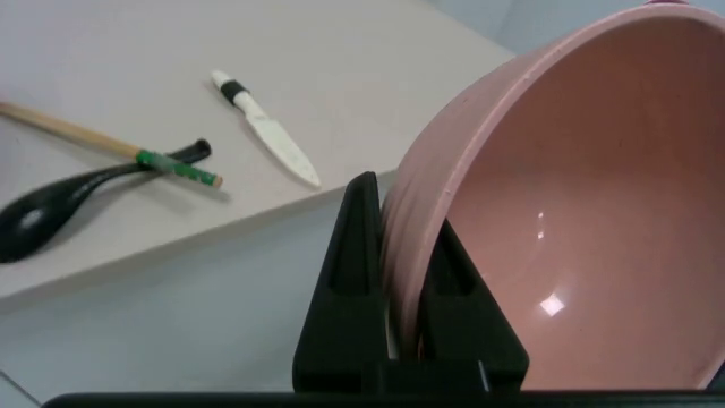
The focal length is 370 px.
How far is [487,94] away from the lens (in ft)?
0.271

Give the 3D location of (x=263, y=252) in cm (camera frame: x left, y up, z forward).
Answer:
(9.4, -4.3, 36.1)

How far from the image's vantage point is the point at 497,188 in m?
0.146

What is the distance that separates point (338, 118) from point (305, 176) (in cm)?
12.3

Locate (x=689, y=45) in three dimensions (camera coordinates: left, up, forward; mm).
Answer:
(-86, 42, 96)

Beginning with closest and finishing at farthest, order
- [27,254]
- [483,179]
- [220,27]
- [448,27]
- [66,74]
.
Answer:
1. [483,179]
2. [27,254]
3. [66,74]
4. [220,27]
5. [448,27]

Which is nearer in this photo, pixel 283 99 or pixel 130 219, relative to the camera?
pixel 130 219

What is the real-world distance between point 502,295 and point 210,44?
0.520 meters

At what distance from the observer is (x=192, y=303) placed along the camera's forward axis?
0.350 meters

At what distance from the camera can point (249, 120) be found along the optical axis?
0.379m

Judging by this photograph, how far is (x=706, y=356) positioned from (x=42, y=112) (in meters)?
0.490

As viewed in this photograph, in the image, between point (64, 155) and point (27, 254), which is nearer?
point (27, 254)

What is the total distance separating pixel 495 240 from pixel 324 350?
10.6cm

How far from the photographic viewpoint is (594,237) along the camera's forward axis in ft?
0.507

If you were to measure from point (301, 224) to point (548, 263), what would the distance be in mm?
251

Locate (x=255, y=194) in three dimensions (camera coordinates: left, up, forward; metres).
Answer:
(0.089, 0.012, 0.318)

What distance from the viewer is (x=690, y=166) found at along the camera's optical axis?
0.130 metres

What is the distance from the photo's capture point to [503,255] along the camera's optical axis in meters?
0.154

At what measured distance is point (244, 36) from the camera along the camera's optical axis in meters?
0.556

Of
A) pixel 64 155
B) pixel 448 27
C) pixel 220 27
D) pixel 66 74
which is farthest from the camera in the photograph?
pixel 448 27

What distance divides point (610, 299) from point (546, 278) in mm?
26

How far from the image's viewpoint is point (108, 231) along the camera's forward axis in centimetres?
26.2

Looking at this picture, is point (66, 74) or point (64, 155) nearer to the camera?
point (64, 155)
